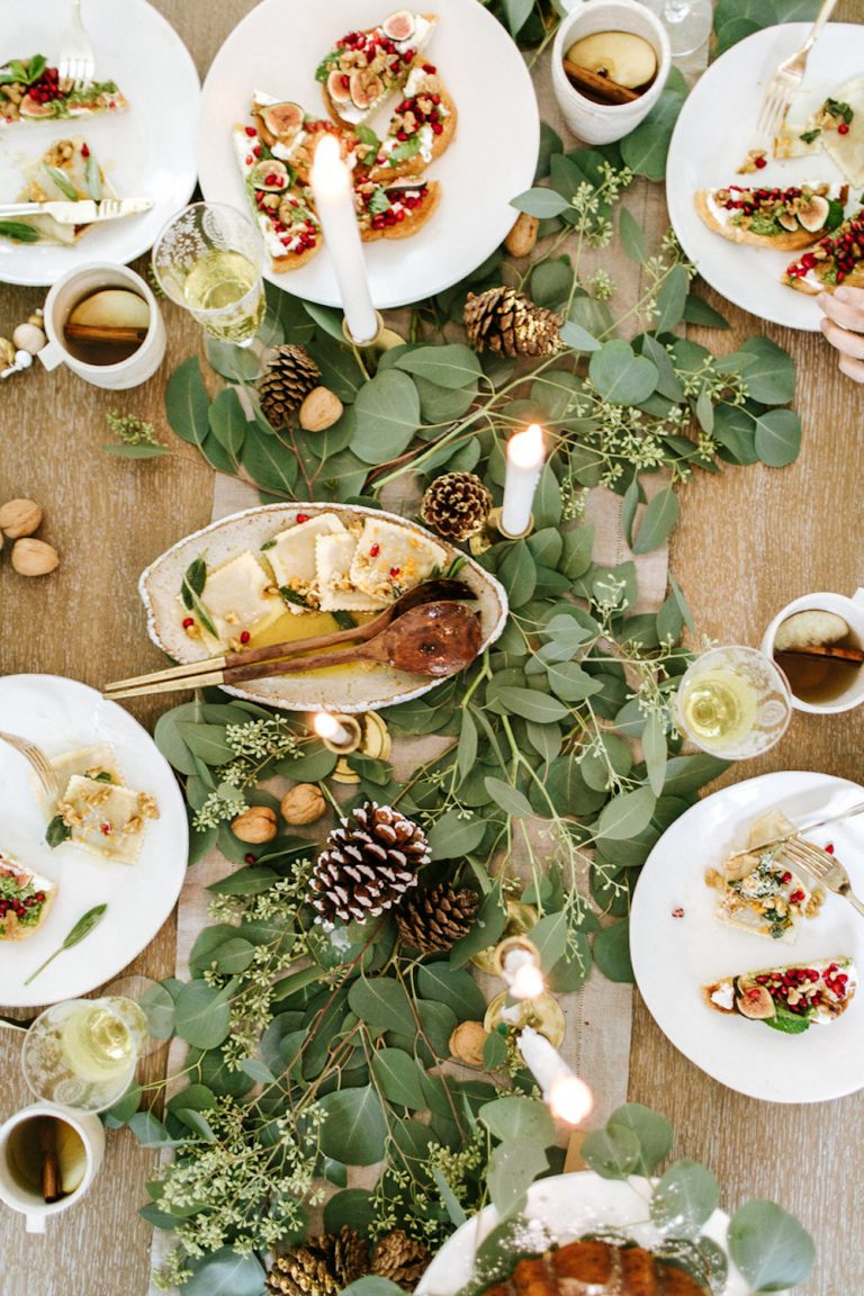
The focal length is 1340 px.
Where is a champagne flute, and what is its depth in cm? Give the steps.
Pixel: (214, 270)
Opposite edges: (187, 207), (248, 345)
Apparent size = √((248 − 187)² + (345 − 207)²) = 151 px
True size ≈ 12.0 cm
Distance from the camera = focal length × true size / apparent size = 1340 × 12.0 / 151 = 106.5 cm
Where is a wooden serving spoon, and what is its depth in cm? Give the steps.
Pixel: (394, 647)
Opposite edges: (223, 678), (479, 631)
Apparent size = √((479 − 223)² + (678 − 631)²) = 260 px
True size ≈ 20.2 cm
Distance from the camera = focal length × true size / apparent size = 1340 × 20.2 / 260 = 104.1 cm
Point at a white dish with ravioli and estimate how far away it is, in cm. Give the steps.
Pixel: (294, 581)
Opposite edges: (142, 594), (504, 596)
Apparent size = √((504 − 142)² + (596 − 594)²) = 362 px
True size ≈ 29.1 cm
Distance from the camera = focal length × true size / apparent size = 1340 × 29.1 / 362 = 107.7 cm
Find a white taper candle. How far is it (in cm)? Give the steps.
Pixel: (343, 236)
Opposite edges: (323, 137), (365, 340)
Apparent size = √((365 − 323)² + (340 − 137)²) = 207 px
True size ≈ 14.6 cm
Distance from the camera = focal length × true size / apparent size = 1340 × 14.6 / 207 = 94.5 cm
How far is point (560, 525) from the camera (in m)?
1.104
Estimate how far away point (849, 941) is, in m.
1.075
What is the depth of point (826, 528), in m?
1.119
